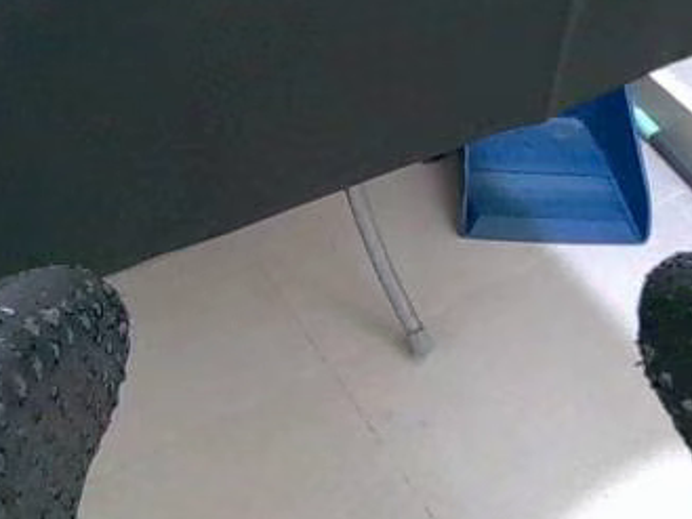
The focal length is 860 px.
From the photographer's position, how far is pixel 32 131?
228 millimetres

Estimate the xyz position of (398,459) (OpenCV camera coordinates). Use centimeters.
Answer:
(5.3, 20.4, 89.3)

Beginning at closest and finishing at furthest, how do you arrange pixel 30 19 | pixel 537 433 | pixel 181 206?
pixel 30 19
pixel 181 206
pixel 537 433

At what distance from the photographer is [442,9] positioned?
27.3 centimetres

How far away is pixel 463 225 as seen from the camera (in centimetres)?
105.1

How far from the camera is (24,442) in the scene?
0.07 metres

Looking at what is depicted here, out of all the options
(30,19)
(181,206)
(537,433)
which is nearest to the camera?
(30,19)

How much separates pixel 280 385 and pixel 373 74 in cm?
67.4

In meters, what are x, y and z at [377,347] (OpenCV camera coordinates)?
(0.034, 0.097, 0.963)

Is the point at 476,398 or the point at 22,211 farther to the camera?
the point at 476,398

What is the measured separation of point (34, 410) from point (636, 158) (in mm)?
992

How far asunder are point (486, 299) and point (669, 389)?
93.9 centimetres

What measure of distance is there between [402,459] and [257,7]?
716 mm

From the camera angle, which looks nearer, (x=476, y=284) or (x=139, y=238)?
(x=139, y=238)

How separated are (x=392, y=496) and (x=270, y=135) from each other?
660 mm

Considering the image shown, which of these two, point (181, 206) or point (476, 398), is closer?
point (181, 206)

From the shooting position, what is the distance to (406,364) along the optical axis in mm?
956

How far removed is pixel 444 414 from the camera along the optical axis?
0.93 meters

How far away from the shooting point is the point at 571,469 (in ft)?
3.00

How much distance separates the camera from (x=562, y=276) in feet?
3.50

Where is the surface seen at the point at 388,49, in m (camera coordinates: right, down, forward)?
(0.013, -0.067, 0.273)

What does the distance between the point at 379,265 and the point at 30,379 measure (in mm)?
916

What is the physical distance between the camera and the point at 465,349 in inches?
38.57
